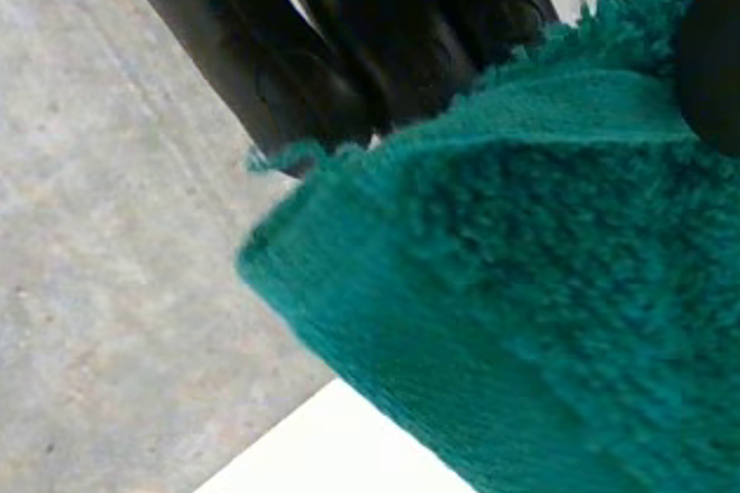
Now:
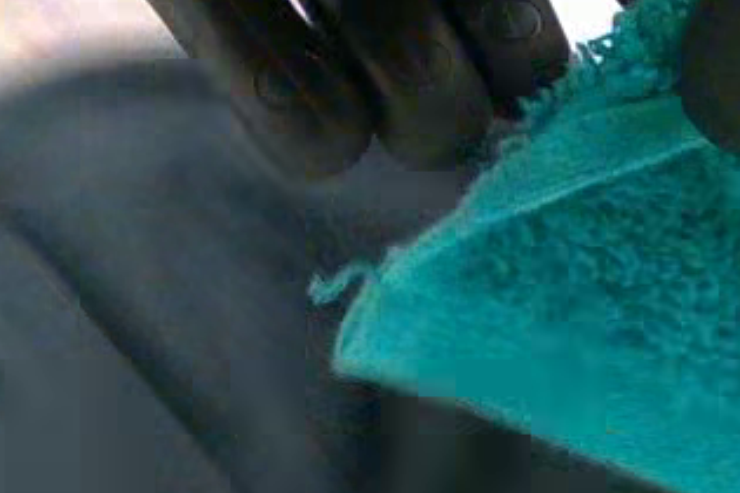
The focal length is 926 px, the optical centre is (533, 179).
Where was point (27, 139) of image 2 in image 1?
out of view
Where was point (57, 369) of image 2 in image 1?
out of view
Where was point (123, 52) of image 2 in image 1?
out of view
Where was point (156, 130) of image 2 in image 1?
out of view
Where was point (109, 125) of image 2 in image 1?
out of view
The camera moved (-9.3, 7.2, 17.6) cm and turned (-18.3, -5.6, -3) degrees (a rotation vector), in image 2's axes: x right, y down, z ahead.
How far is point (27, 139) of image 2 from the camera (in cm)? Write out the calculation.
In image 1: out of view, so can't triangulate
Estimated depth ≈ 22.6 cm
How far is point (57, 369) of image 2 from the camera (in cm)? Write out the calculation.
In image 1: out of view, so can't triangulate
Estimated depth ≈ 18.6 cm
